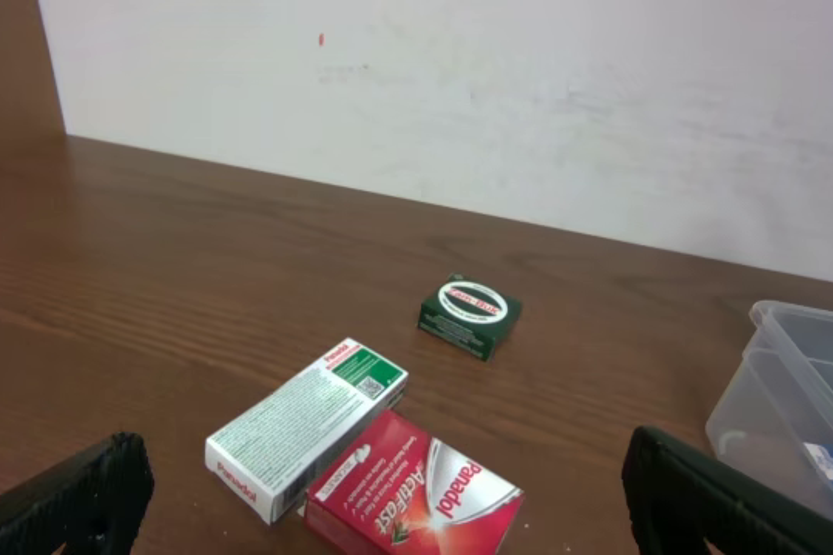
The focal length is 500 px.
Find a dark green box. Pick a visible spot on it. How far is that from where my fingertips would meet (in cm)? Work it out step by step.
Where the fingertips would meet: at (370, 456), depth ≈ 9.5 cm
Dark green box: at (469, 315), depth ≈ 38.3 cm
Ahead = object depth − fingertip depth = 38.3 − 9.5 = 28.8 cm
Right of the fingertips ≈ 7.3 cm
Down from the fingertips ≈ -0.6 cm
Total distance = √(ahead² + right² + down²) = √(28.8² + 7.3² + (-0.6)²) = 29.7 cm
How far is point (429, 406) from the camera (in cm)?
33.4
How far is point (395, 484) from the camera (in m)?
0.25
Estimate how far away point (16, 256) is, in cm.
42.6
